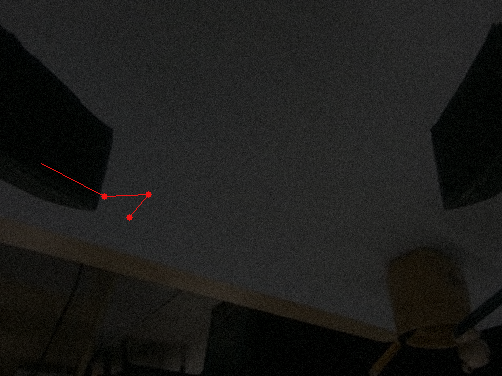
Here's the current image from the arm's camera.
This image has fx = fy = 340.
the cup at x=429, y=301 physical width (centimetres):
7.5
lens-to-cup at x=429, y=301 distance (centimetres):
31.0
